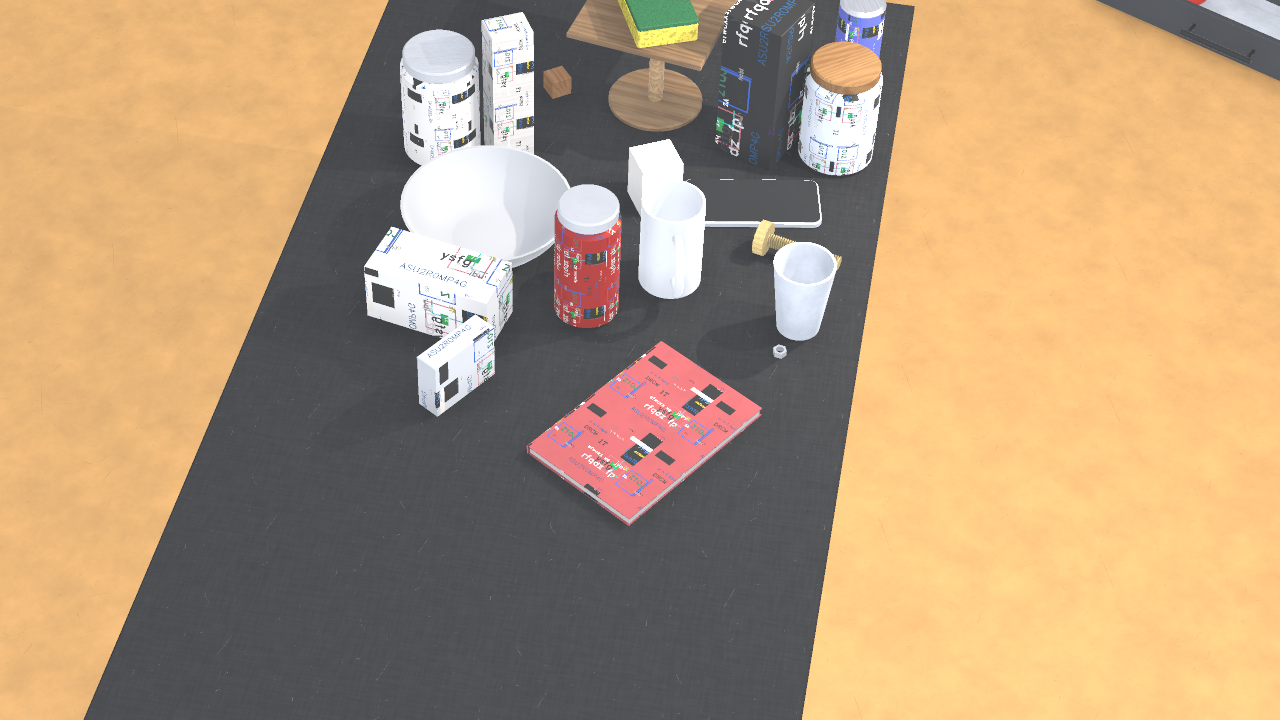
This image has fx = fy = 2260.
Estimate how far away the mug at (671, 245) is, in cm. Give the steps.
True size ~ 12.6 cm
Edges: (669, 298), (674, 180)
Size in pixels = sqrt((674 - 669)**2 + (298 - 180)**2) = 118 px
Distance = focal length * true size / size in pixels = 2260 * 12.6 / 118 = 241.3 cm
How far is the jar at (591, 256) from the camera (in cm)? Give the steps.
True size ~ 6.7 cm
Edges: (554, 256), (619, 256)
Size in pixels = 619 - 554 = 65 px
Distance = focal length * true size / size in pixels = 2260 * 6.7 / 65 = 233.0 cm
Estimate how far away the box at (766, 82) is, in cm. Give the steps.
True size ~ 9.7 cm
Edges: (720, 77), (804, 87)
Size in pixels = sqrt((804 - 720)**2 + (87 - 77)**2) = 85 px
Distance = focal length * true size / size in pixels = 2260 * 9.7 / 85 = 257.9 cm
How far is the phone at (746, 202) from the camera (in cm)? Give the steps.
True size ~ 12.6 cm
Edges: (706, 202), (819, 204)
Size in pixels = sqrt((819 - 706)**2 + (204 - 202)**2) = 113 px
Distance = focal length * true size / size in pixels = 2260 * 12.6 / 113 = 252.0 cm
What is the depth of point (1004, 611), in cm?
309.9
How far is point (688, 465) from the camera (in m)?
2.243
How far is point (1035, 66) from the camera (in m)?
3.921
